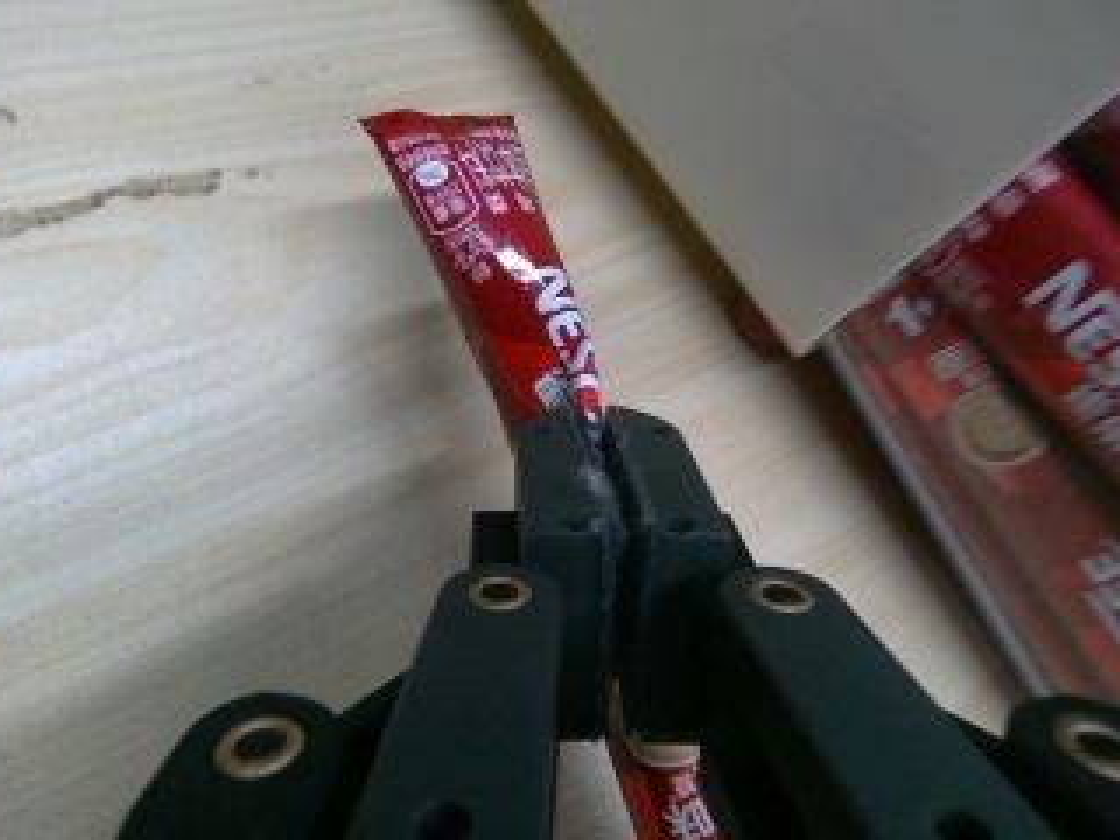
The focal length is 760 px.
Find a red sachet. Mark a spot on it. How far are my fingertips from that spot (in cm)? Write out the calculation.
Where the fingertips would meet: at (590, 470), depth ≈ 11.4 cm
Red sachet: at (456, 155), depth ≈ 10.9 cm
Ahead = object depth - fingertip depth = 10.9 - 11.4 = -0.5 cm
Right of the fingertips ≈ -1.9 cm
Down from the fingertips ≈ -4.5 cm
Distance = √(ahead² + right² + down²) = √((-0.5)² + (-1.9)² + (-4.5)²) = 4.9 cm
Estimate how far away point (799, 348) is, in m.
0.144
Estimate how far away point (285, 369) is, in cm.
13.5
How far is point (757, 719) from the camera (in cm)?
6.2
